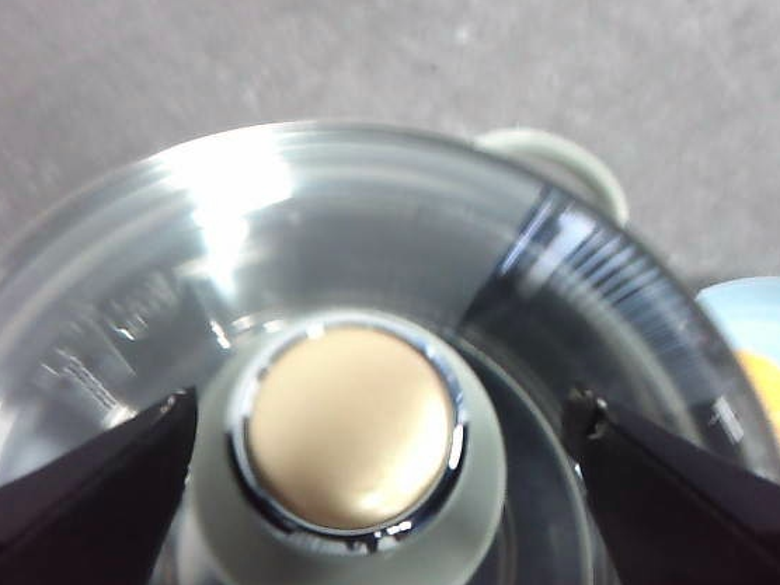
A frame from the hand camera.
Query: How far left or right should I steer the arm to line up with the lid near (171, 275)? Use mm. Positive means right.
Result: -72
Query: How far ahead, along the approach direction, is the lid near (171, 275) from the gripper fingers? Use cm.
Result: 8.8
